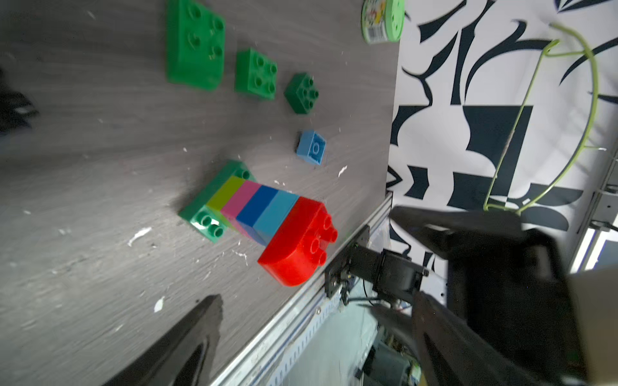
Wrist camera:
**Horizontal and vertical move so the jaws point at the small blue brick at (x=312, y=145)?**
left by 0.003 metres, up by 0.006 metres

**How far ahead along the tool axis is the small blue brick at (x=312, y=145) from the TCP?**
0.206 metres

